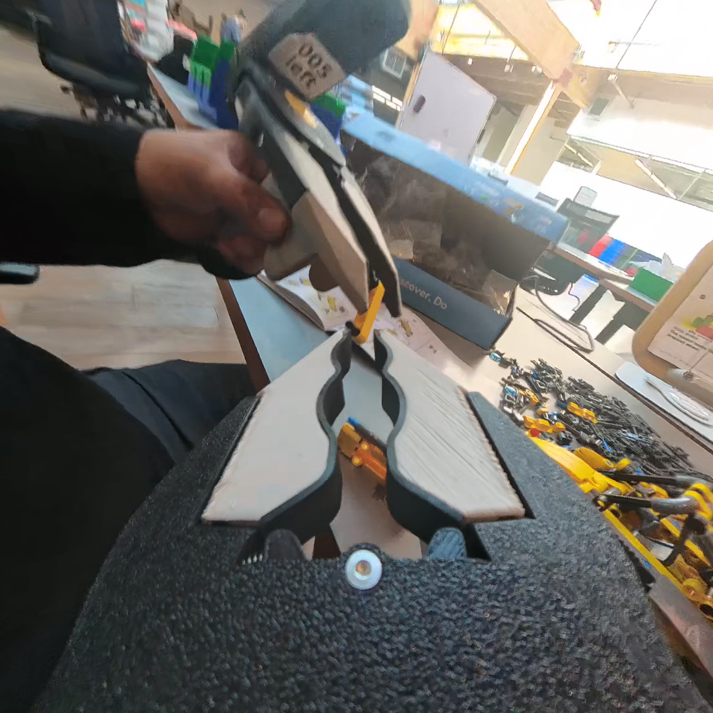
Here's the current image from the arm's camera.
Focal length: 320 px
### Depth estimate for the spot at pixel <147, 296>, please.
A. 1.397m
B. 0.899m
A

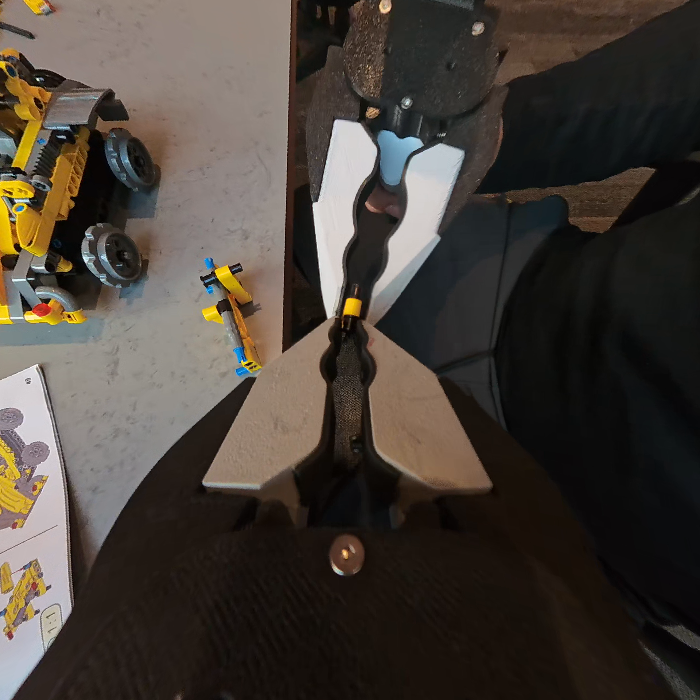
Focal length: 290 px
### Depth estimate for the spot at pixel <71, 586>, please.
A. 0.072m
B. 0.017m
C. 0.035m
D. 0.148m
D

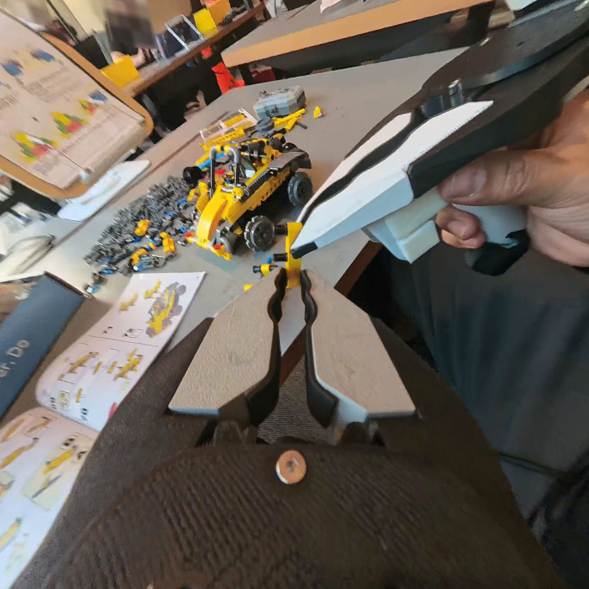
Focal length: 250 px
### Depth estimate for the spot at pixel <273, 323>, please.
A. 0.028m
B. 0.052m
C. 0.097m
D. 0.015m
C

